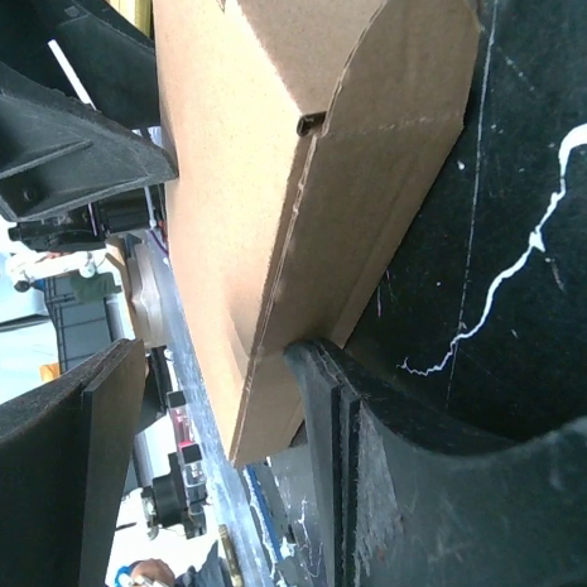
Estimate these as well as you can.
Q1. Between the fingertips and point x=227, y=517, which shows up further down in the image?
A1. point x=227, y=517

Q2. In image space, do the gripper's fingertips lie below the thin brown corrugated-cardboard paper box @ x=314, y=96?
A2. yes

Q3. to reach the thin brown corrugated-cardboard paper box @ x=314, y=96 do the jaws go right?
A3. yes

